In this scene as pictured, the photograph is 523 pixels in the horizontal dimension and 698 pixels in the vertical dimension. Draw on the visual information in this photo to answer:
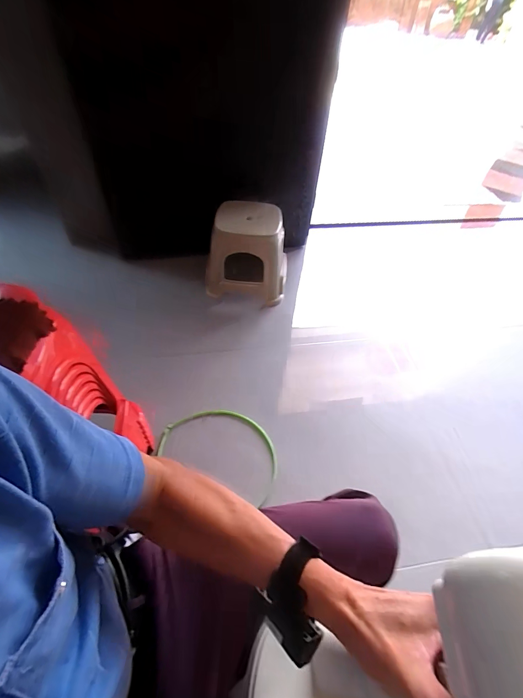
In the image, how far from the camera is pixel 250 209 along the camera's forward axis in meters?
1.276

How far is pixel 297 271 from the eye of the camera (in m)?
1.826

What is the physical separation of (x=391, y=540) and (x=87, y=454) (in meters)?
0.417

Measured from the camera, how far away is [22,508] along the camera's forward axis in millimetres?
214

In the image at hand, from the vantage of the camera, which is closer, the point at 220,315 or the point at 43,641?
the point at 43,641

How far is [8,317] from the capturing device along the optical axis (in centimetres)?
50.3

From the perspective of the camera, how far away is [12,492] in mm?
207

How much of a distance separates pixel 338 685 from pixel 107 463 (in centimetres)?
30.7

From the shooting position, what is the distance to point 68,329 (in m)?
0.614

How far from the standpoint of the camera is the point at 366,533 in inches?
19.17

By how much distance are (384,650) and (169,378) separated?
3.957ft

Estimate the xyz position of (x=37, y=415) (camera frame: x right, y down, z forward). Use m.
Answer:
(-0.159, 0.047, 0.246)

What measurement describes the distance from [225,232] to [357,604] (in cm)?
119.3

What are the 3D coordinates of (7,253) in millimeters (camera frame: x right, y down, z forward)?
(-1211, -457, 1650)

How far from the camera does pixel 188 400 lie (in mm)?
1409

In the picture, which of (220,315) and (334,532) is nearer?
(334,532)

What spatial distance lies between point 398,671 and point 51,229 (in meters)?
1.994

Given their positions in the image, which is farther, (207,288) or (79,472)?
(207,288)

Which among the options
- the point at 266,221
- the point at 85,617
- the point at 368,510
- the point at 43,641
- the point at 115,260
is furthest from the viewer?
the point at 115,260

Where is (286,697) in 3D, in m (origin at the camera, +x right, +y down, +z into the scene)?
(0.025, 0.359, 0.357)

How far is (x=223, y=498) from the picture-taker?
1.208ft

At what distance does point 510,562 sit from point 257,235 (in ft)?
3.946

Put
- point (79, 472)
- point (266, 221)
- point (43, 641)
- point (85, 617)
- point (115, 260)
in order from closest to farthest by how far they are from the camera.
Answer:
point (43, 641) → point (79, 472) → point (85, 617) → point (266, 221) → point (115, 260)
